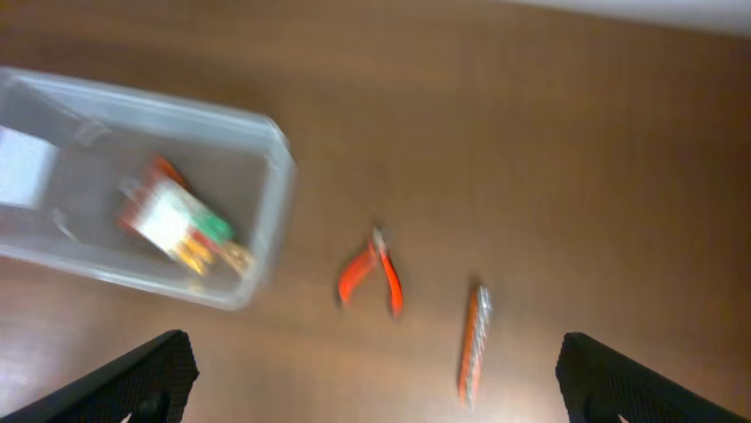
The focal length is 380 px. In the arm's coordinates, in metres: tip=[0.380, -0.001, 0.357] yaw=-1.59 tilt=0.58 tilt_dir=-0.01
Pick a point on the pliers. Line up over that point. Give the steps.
Pliers: pixel (373, 253)
Where the gripper would land: (375, 285)
Gap right in the image ~ -0.002 m
Gap up in the image ~ 0.038 m
Image right, in the arm's axes = (cos(yaw), sin(yaw)) = (cos(-1.59), sin(-1.59)) = (-0.019, -1.000)
Image up, in the arm's axes = (-sin(yaw), cos(yaw)) = (1.000, -0.019)
Move = gap right * image right + gap up * image up = -0.002 * (-0.019, -1.000) + 0.038 * (1.000, -0.019) = (0.038, 0.001) m
Goal = tip + move = (0.380, -0.001) + (0.038, 0.001) = (0.418, 0.000) m
Length of the move = sqrt(0.038**2 + 0.001**2) = 0.038 m
Already lined up (within 0.02 m)? 0.038 >= 0.02, so no
